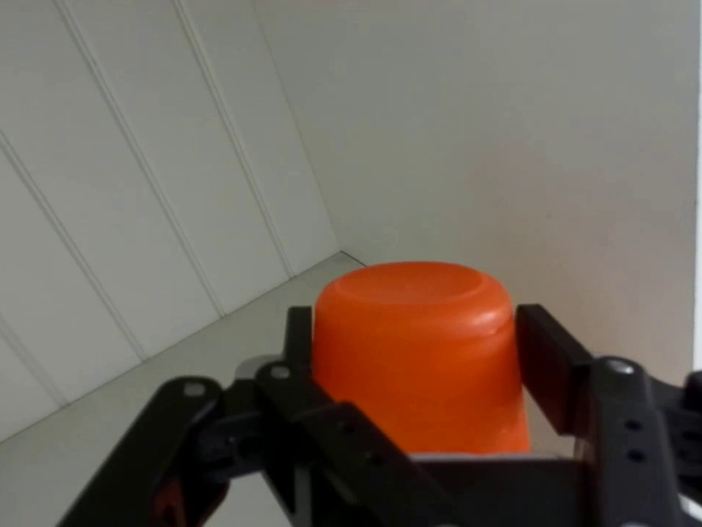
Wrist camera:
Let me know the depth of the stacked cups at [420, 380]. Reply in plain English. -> The stacked cups at [420, 380] appears at a camera distance of 13.6cm.
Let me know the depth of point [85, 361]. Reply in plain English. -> Point [85, 361] appears at a camera distance of 38.4cm.
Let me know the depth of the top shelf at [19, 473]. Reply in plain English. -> The top shelf at [19, 473] appears at a camera distance of 33.9cm.
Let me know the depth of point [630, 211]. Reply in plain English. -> Point [630, 211] appears at a camera distance of 17.8cm.
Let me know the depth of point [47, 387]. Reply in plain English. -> Point [47, 387] appears at a camera distance of 37.7cm.
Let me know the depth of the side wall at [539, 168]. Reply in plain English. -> The side wall at [539, 168] appears at a camera distance of 20.4cm.
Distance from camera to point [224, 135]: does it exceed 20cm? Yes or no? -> yes
